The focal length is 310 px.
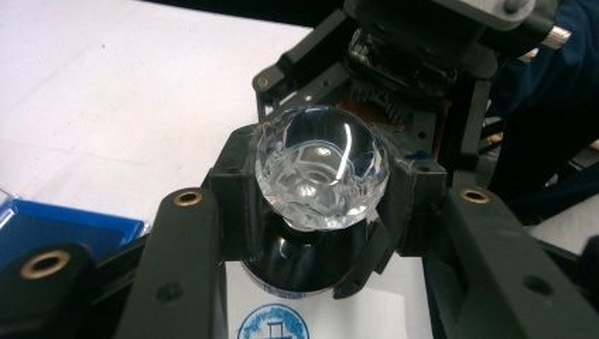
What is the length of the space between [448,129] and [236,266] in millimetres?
143

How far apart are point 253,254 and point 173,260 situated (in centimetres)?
3.2

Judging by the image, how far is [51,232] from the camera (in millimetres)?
176

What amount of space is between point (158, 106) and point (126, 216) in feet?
0.40

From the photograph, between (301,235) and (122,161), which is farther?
(122,161)

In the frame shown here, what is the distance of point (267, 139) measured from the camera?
0.10 metres

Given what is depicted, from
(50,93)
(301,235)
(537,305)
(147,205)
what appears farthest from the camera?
(50,93)

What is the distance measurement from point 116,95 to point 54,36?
14.0cm

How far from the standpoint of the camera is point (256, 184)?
0.09m

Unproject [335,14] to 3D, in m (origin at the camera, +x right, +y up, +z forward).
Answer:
(0.018, 0.073, 0.144)

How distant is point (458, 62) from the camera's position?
0.11m

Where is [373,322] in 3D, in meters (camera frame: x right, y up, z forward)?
(0.044, -0.090, 0.179)

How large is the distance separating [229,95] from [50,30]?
23.3cm

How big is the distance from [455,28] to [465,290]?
0.09 m

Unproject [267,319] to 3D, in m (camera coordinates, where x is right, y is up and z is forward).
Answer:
(-0.017, -0.086, 0.173)

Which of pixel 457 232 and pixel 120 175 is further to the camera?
pixel 120 175

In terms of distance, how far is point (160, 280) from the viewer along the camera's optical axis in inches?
2.11

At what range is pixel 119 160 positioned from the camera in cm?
23.6

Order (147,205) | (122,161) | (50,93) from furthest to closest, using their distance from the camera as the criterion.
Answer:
1. (50,93)
2. (122,161)
3. (147,205)

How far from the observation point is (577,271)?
0.07 meters

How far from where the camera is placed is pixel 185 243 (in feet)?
0.20

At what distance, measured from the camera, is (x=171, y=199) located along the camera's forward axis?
7.6 cm

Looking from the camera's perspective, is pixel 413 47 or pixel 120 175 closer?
pixel 413 47
